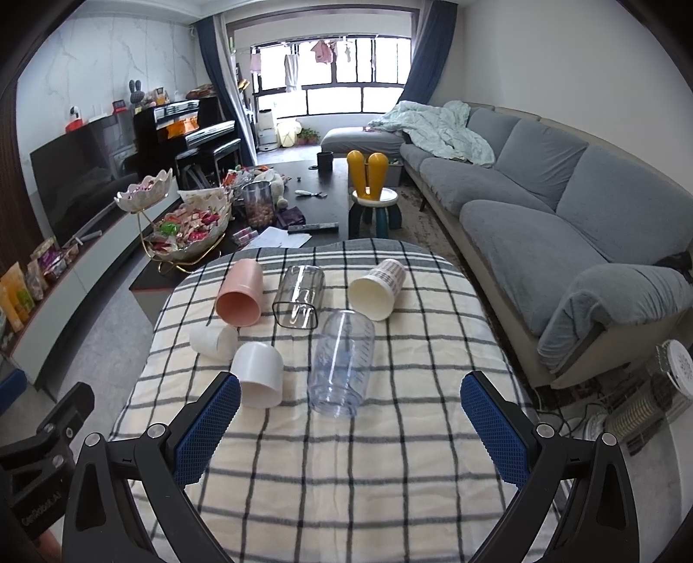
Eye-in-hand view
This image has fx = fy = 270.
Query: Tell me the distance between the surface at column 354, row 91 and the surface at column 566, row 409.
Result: 4908mm
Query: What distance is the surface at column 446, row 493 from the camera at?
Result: 220mm
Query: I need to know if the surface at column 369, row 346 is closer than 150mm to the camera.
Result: No
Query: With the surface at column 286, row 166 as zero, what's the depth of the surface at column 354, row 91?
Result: 2096mm
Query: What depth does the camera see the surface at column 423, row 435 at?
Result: 277mm
